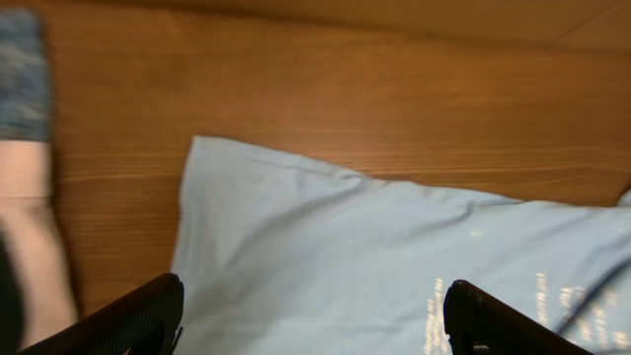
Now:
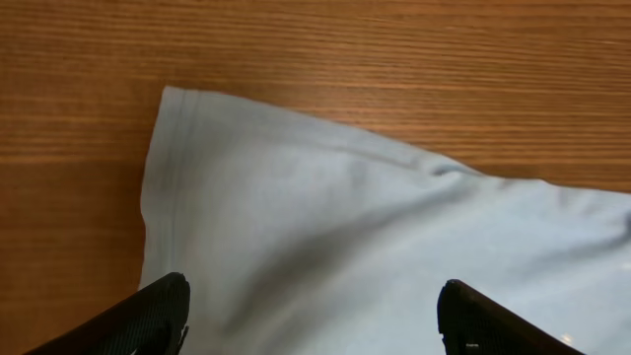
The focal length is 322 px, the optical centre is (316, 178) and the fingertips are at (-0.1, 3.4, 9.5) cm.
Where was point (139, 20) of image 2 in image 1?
[178, 102]
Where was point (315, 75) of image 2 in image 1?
[275, 127]
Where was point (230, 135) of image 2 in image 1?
[229, 162]
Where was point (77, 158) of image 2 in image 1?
[144, 175]
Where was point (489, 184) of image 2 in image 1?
[376, 184]
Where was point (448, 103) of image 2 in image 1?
[353, 140]
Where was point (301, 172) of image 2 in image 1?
[267, 180]
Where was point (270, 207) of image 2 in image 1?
[251, 200]
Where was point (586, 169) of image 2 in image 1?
[441, 175]
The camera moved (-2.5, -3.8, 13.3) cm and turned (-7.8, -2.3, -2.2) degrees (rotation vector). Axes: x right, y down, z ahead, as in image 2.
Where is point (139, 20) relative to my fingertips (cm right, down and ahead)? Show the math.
In image 1: (178, 102)
Lens distortion: small
Corrected for the turn = (178, 102) rotated by (7.8, 2.3, 2.2) degrees = (191, 50)
Disparity in x = 191 - 139 = 52 px
Pixels from centre = 191 - 316 = -125 px
Depth = (focal length × move right - pixels from centre × move ahead) / disparity = (322 × (-2.5) - (-125) × 13.3) / 52 = (-805 - (-1662.5)) / 52 = 857.5 / 52 = 16.5 cm
Right of the camera ≈ -9.3 cm
Down from the camera ≈ -8.2 cm
From the fingertips = (right, down, depth) - fingertips = (-9.3, -8.2, 16.5) - (-0.1, 3.4, 9.5) = (-9.2, -11.6, 7.0) cm
If I closed now, would that point be between the fingertips? no
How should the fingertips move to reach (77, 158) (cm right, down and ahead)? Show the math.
In image 1: (144, 175)
Lens distortion: small
Corrected for the turn = (144, 175) rotated by (7.8, 2.3, 2.2) degrees = (159, 125)
Disparity in x = 159 - 77 = 82 px
Pixels from centre = 159 - 316 = -157 px
Depth = (focal length × move right - pixels from centre × move ahead) / disparity = (322 × (-2.5) - (-157) × 13.3) / 82 = (-805 - (-2088.1)) / 82 = 1283.1 / 82 = 15.6 cm
Right of the camera ≈ -11.8 cm
Down from the camera ≈ -1.0 cm
From the fingertips = (right, down, depth) - fingertips = (-11.8, -1.0, 15.6) - (-0.1, 3.4, 9.5) = (-11.7, -4.4, 6.1) cm
If I closed now, would that point be between the fingertips? no
